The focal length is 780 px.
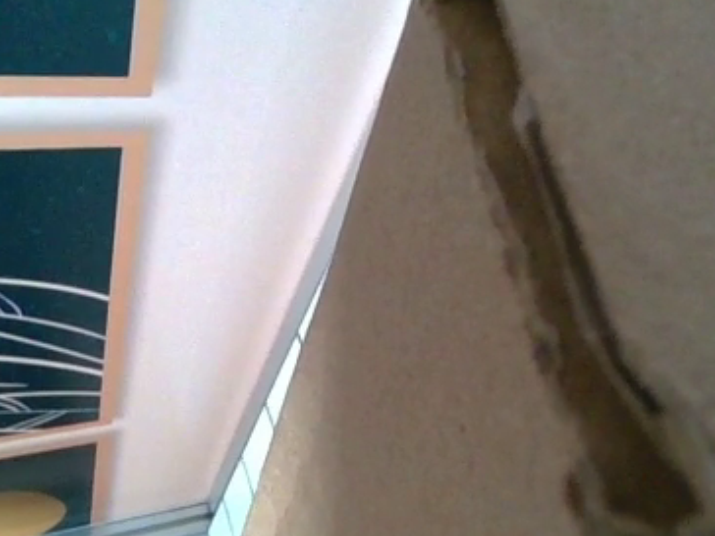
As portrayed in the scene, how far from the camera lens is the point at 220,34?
0.347 metres

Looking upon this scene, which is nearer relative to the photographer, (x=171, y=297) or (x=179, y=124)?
(x=179, y=124)

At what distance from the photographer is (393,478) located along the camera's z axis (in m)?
0.071

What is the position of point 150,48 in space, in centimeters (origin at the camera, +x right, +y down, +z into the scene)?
(-8.8, -9.3, 34.2)

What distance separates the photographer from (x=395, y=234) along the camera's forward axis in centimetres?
7.2

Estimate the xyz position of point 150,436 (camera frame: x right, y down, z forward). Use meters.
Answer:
(-0.180, 0.147, 0.663)

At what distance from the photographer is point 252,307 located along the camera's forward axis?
53.6 cm

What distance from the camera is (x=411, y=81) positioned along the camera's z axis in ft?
0.228

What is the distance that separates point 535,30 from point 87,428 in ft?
2.037

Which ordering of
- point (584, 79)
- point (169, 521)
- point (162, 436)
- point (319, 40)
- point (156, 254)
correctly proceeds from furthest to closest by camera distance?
point (169, 521), point (162, 436), point (156, 254), point (319, 40), point (584, 79)

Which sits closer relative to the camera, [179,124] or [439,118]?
[439,118]

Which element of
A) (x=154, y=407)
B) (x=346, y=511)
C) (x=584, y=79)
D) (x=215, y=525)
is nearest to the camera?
(x=584, y=79)

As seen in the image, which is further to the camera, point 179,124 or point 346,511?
point 179,124

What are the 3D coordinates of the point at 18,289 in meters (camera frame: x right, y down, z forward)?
(-0.194, 0.013, 0.445)

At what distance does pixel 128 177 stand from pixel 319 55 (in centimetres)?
11.5

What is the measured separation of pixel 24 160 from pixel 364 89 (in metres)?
0.165

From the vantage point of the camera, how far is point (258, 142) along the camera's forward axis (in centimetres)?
40.7

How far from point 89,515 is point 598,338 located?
2.700 feet

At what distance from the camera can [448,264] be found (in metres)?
0.062

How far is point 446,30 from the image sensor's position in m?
0.064

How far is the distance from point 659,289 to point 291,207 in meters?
0.412

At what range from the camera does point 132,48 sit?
0.339m

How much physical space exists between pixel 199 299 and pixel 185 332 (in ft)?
0.138
